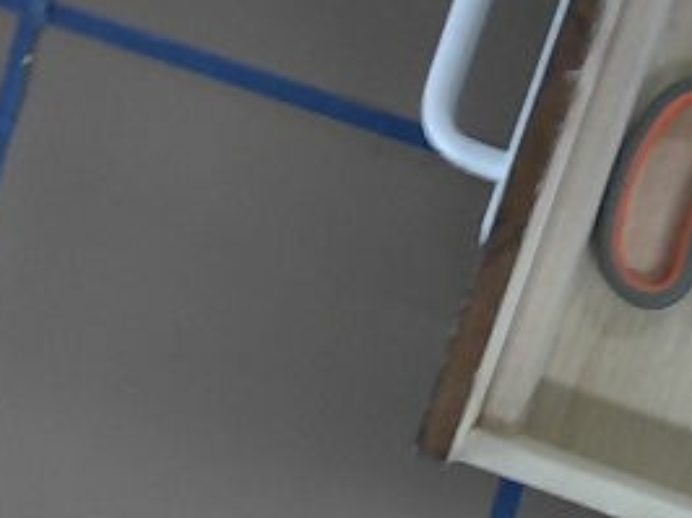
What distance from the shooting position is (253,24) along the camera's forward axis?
1.652ft

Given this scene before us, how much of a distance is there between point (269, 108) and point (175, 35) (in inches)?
1.86

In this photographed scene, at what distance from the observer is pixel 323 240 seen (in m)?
0.495

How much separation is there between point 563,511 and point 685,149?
0.569 feet

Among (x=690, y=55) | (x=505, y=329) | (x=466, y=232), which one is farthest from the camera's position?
(x=466, y=232)

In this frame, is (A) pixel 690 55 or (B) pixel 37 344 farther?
(B) pixel 37 344

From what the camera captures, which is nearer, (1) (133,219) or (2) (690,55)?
(2) (690,55)

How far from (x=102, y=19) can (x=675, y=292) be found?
0.886 feet

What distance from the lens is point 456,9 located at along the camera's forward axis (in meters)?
0.350

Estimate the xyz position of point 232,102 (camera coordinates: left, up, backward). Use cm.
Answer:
(4.5, 6.2, -50.3)

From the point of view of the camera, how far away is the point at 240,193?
50.0cm

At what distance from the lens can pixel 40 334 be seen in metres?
0.507

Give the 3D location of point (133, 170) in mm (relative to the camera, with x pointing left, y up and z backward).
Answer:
(84, 35, -506)

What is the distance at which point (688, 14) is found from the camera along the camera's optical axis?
37.2cm

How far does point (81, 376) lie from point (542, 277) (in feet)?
0.782

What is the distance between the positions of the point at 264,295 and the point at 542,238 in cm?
18.9

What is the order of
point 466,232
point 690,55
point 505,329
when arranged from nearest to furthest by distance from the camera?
1. point 505,329
2. point 690,55
3. point 466,232

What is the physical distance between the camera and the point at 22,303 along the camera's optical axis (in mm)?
509

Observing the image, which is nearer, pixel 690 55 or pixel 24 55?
pixel 690 55

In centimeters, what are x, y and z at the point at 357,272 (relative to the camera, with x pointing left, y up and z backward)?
(-0.5, -0.5, -49.2)

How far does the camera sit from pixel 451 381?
0.314 metres

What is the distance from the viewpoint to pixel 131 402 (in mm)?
501

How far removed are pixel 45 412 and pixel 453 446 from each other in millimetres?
244
